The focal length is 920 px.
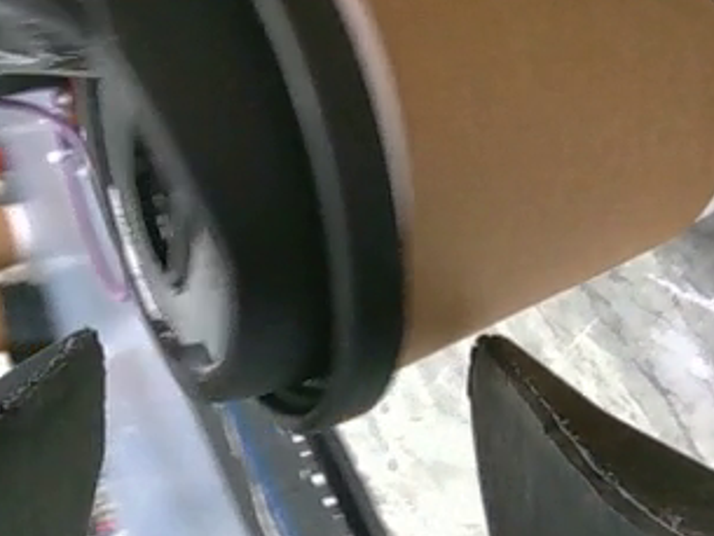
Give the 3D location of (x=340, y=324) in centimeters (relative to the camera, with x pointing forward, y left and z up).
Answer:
(12.2, 0.2, -0.7)

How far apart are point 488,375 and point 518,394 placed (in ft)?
0.062

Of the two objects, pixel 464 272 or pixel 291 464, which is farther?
pixel 291 464

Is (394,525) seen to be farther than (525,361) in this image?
Yes

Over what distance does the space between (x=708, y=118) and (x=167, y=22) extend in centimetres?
9.2

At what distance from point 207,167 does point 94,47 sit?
30 mm

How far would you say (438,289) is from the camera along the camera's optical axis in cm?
12.8

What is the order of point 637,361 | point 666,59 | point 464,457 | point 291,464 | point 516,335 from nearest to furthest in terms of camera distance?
point 666,59
point 637,361
point 516,335
point 464,457
point 291,464

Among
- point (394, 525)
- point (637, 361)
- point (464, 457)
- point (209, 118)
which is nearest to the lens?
point (209, 118)

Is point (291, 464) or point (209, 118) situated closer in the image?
point (209, 118)

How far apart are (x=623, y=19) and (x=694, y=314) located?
3.04 inches

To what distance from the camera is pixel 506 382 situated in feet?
0.403

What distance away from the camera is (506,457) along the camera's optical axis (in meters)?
0.122

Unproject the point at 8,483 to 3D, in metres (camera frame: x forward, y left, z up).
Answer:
(0.102, 0.039, -0.024)

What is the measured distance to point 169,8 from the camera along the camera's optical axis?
119mm

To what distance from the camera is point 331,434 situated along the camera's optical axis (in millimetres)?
397

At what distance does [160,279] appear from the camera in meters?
0.150

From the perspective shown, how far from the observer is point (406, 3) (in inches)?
4.79

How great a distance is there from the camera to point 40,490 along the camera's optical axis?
114 mm

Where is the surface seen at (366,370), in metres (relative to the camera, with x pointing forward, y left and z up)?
(0.126, -0.001, -0.014)

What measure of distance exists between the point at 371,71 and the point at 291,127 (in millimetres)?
12

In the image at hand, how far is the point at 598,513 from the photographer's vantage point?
0.083 m

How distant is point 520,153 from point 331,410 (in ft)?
0.150
